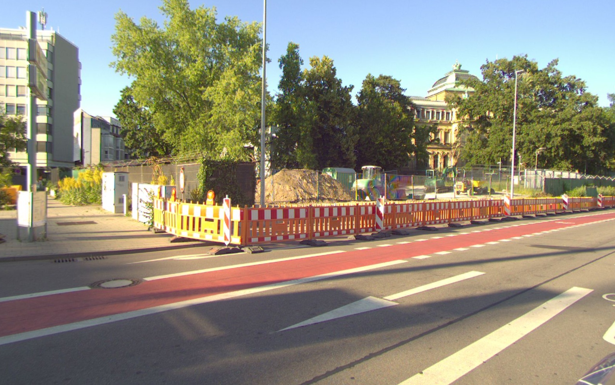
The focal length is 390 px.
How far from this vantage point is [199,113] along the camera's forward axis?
41.2 meters

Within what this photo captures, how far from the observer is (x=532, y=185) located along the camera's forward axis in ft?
150

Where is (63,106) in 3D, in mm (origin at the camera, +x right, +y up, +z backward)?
(-47587, 16077, -72232)

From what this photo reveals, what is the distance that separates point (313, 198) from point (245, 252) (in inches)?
593

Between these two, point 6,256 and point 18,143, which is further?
point 18,143

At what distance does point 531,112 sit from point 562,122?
4.75 m

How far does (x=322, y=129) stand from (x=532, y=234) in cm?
3921

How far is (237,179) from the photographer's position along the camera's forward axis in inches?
642

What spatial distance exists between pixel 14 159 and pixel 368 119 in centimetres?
6257

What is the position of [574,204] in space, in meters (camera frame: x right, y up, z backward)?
(19.86, -0.82, -30.52)

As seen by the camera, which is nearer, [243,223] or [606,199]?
[243,223]

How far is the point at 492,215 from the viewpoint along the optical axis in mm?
20350

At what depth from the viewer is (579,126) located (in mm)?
62580

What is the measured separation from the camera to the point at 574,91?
6138 centimetres

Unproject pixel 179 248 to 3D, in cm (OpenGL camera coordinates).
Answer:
(-330, -138, -975)

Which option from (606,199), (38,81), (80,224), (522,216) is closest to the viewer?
(38,81)

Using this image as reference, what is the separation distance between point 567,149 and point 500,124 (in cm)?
1606

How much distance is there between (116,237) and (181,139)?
117 ft

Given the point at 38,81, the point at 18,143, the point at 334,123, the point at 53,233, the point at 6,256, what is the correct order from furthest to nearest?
1. the point at 18,143
2. the point at 334,123
3. the point at 53,233
4. the point at 38,81
5. the point at 6,256

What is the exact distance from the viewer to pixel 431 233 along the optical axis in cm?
1361

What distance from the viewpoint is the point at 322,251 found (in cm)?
946

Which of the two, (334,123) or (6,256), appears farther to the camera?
(334,123)

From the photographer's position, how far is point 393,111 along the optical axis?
52.4 m
